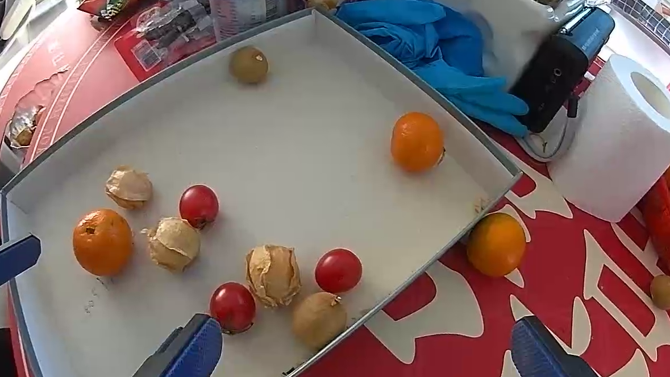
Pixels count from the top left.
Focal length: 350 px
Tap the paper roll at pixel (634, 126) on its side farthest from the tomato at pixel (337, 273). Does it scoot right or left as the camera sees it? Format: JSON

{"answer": "left"}

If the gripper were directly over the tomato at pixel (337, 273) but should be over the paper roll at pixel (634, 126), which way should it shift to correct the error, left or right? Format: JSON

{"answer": "right"}

